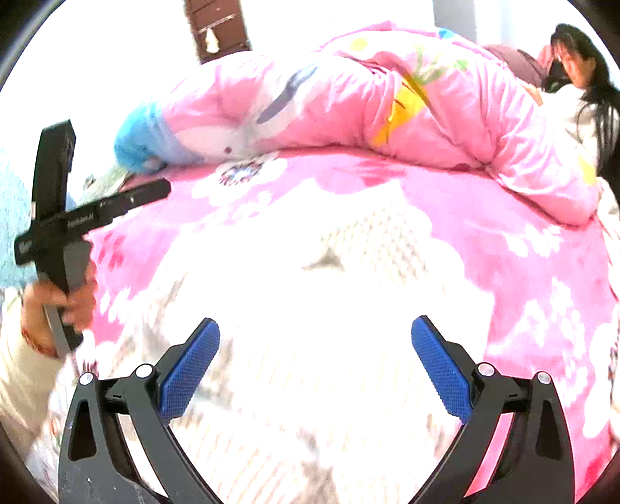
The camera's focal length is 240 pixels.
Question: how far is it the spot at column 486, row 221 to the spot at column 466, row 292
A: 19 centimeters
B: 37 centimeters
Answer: A

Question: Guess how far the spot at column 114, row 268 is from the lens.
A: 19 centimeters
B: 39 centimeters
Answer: B

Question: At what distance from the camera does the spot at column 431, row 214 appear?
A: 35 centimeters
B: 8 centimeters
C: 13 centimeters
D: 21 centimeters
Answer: A

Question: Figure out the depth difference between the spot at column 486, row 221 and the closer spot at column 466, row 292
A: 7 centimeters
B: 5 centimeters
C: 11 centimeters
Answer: C

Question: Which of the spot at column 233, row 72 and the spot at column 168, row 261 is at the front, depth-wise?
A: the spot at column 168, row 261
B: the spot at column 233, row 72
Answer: A

